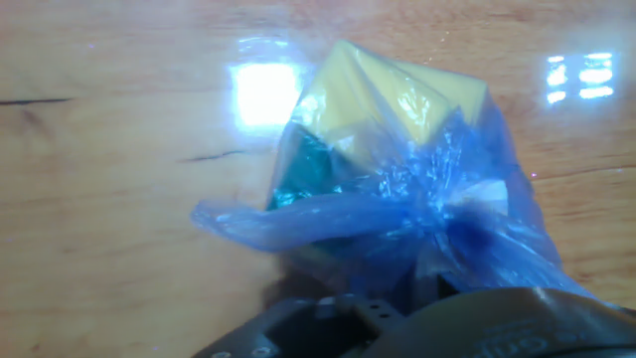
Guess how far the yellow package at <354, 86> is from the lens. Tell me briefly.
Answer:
Estimated at 32.7cm.
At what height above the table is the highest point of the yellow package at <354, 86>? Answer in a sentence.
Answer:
It reaches 10.0cm.
